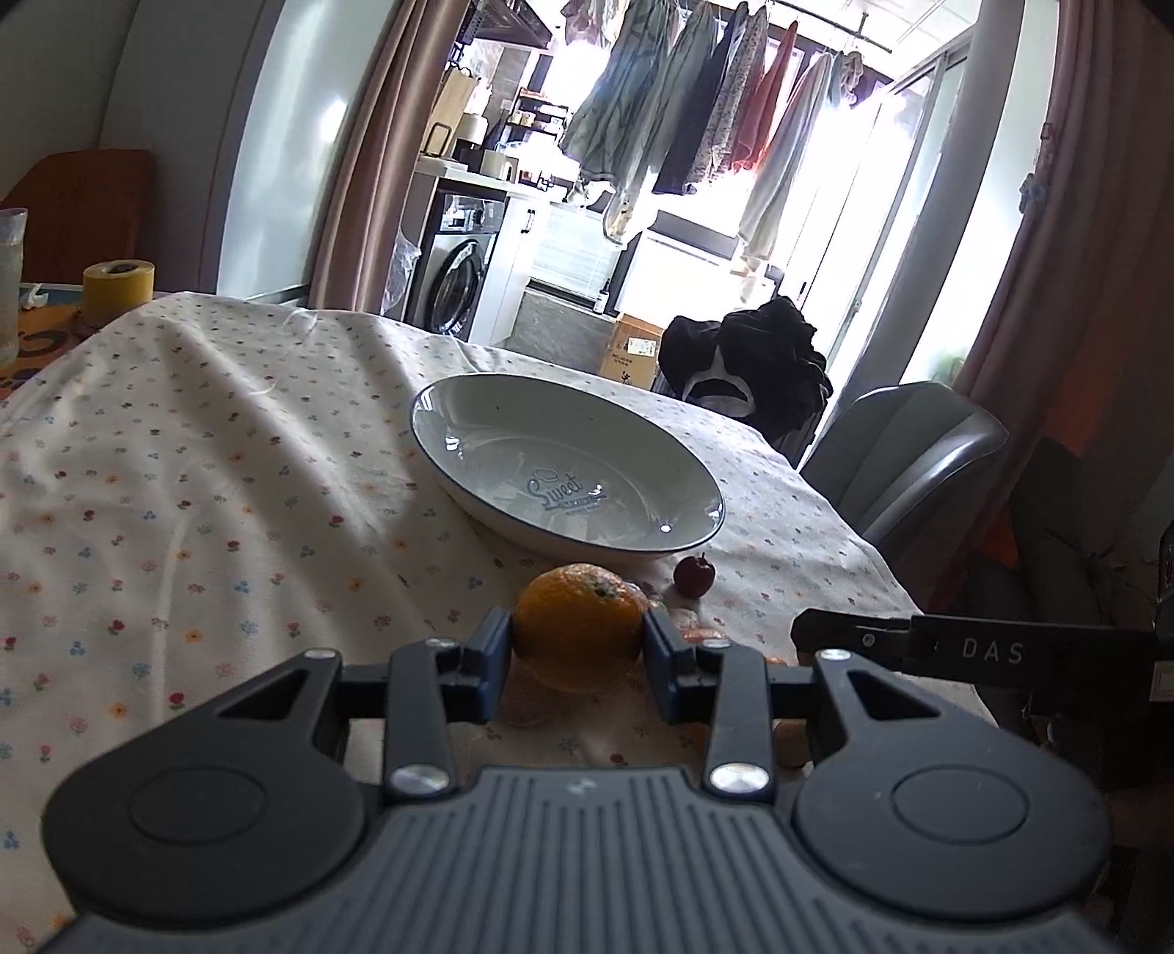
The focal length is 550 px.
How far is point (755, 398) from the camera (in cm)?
125.5
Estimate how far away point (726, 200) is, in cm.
233.6
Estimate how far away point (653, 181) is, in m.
1.886
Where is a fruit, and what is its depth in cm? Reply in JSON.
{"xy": [577, 617], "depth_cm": 12.7}
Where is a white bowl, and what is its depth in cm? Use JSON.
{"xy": [552, 465], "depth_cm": 37.8}
